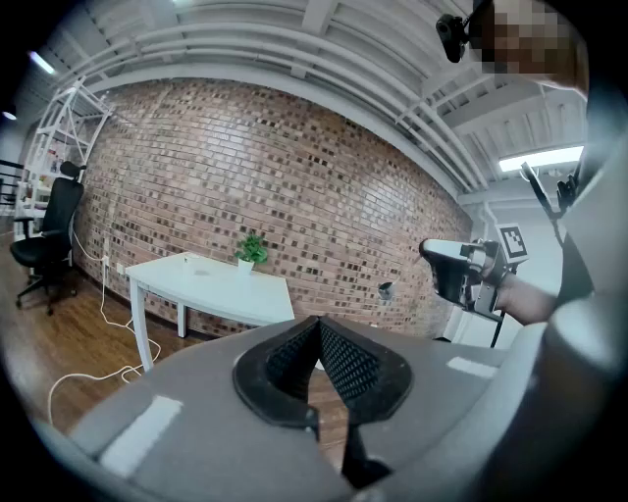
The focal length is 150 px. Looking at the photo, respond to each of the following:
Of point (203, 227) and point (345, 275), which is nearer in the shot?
point (203, 227)

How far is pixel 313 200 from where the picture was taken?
1163 millimetres

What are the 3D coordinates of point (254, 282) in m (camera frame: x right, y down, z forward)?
(-0.379, 0.214, 0.869)

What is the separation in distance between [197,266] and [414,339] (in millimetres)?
1060

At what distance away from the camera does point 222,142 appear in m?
0.913

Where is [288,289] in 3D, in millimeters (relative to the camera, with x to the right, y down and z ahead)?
(-220, 340, 1185)

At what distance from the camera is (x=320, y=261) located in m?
1.231

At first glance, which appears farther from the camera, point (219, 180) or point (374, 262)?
point (374, 262)

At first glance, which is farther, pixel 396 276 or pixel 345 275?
pixel 396 276

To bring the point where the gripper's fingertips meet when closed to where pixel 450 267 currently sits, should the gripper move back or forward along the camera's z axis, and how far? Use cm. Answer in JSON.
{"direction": "forward", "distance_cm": 8.3}

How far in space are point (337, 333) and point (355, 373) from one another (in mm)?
25

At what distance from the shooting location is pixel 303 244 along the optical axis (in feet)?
3.867

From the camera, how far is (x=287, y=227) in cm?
113.0

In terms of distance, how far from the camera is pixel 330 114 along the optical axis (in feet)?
3.654

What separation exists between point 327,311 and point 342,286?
0.886 feet

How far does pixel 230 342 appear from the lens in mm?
67

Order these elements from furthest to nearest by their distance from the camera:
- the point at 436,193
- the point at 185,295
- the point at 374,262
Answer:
the point at 436,193 → the point at 374,262 → the point at 185,295

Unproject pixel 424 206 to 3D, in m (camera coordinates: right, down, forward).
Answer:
(1.304, -0.507, 1.517)

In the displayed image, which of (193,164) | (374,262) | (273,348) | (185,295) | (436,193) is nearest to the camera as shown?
(273,348)

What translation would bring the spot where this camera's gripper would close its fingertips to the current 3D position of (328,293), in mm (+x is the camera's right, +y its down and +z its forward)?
(102, 349, 1171)

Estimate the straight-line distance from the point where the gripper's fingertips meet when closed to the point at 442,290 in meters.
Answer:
0.241

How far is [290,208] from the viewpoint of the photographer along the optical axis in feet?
3.683

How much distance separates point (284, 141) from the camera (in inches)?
41.15

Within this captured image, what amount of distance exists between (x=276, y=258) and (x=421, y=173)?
6.278ft

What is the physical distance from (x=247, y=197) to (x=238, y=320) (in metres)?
0.866

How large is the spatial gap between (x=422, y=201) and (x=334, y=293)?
1.483m

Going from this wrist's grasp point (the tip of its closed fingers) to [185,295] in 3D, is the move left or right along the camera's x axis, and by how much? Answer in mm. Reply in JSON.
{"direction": "left", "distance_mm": 525}
